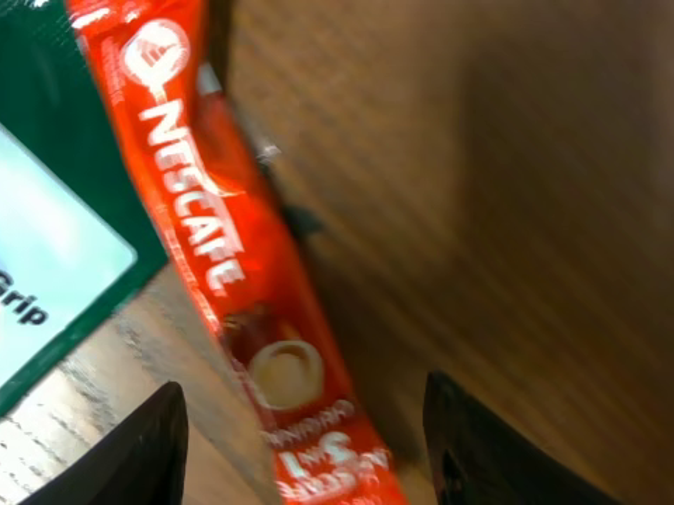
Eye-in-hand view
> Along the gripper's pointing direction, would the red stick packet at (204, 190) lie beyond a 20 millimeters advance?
Yep
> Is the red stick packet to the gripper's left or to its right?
Left
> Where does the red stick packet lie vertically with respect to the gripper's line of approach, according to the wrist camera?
38 millimeters up
